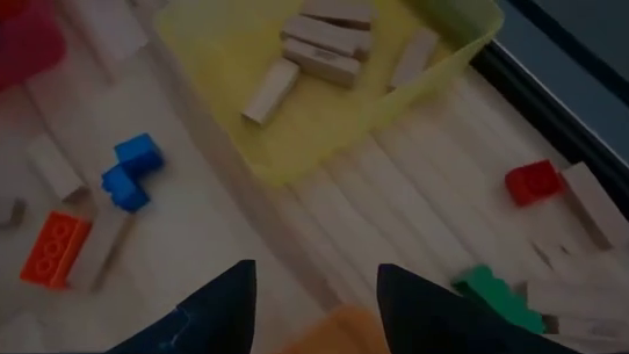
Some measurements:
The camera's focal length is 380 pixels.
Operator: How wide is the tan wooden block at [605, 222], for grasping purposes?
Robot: around 3.0 cm
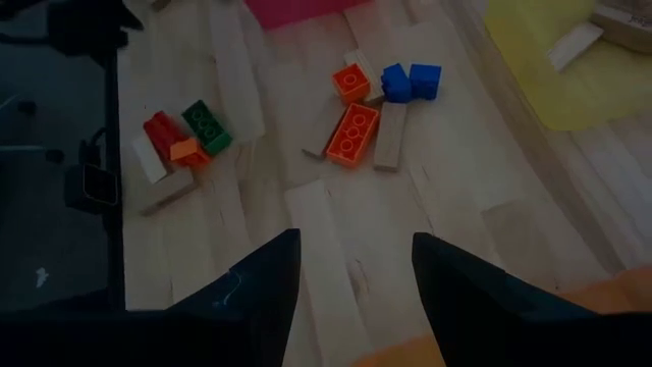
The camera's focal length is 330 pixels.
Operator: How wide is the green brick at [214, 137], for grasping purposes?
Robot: around 3.0 cm
